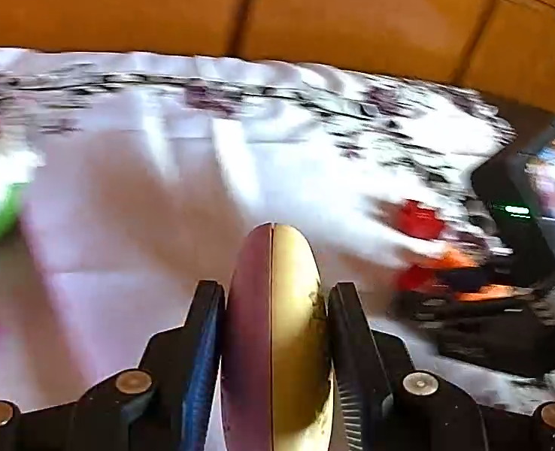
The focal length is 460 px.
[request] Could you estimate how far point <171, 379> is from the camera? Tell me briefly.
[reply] The camera is 0.084 m from point <171, 379>.
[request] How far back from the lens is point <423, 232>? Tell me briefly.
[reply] It's roughly 0.367 m from the lens.
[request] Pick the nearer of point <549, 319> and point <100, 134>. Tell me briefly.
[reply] It's point <549, 319>.
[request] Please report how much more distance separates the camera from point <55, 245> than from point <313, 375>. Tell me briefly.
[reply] Estimated 0.159 m.
